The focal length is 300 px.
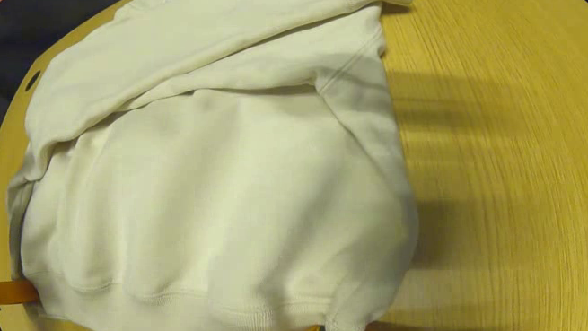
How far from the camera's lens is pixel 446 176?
5.78 inches

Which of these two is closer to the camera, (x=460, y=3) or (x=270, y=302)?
(x=270, y=302)

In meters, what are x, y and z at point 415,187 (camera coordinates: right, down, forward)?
(0.067, 0.013, 0.149)

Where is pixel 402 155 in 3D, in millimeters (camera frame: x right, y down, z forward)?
(60, -7, 150)

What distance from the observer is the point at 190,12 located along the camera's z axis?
0.871 feet

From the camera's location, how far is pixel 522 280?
111 mm

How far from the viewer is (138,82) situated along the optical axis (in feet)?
0.689

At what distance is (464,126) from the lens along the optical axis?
0.509ft

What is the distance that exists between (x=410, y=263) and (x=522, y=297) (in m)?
0.076

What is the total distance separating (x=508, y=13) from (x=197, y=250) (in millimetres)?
351

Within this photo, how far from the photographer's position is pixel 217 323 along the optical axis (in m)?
0.128

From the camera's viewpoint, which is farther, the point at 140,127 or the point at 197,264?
the point at 140,127

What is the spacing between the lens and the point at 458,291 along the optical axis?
12.1 cm

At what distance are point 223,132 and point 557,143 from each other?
221 mm

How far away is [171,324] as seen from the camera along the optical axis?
138 millimetres

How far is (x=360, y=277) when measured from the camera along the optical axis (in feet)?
0.415

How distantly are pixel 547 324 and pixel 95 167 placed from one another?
1.059ft

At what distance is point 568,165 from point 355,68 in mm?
162

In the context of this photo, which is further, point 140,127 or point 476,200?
point 140,127

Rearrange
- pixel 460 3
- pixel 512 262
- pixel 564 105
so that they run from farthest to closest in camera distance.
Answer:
1. pixel 460 3
2. pixel 564 105
3. pixel 512 262

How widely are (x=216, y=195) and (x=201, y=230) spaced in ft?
0.081

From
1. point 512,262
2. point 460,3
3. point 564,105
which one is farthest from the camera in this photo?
point 460,3

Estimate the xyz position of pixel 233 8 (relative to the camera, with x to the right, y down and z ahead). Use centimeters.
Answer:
(-6.6, -17.9, 24.4)
